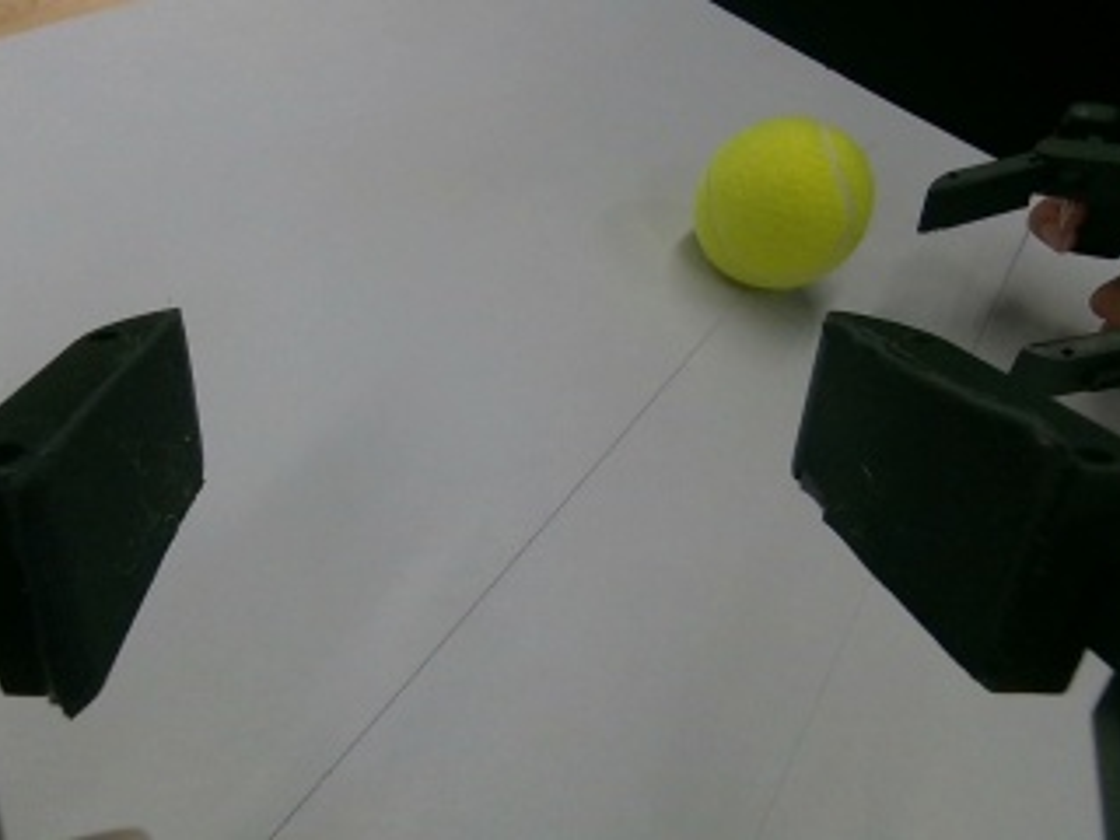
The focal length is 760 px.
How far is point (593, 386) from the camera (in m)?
0.273
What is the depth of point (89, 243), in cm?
25.8
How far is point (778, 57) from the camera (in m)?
0.482
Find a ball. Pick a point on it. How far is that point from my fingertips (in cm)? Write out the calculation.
Where the fingertips would meet: at (485, 387), depth ≈ 10.8 cm
Ball: at (782, 201), depth ≈ 28.1 cm
Ahead = object depth - fingertip depth = 28.1 - 10.8 = 17.3 cm
Right of the fingertips ≈ 11.8 cm
Down from the fingertips ≈ -7.7 cm
Straight-line distance = sqrt(ahead^2 + right^2 + down^2) = sqrt(17.3^2 + 11.8^2 + (-7.7)^2) = 22.3 cm
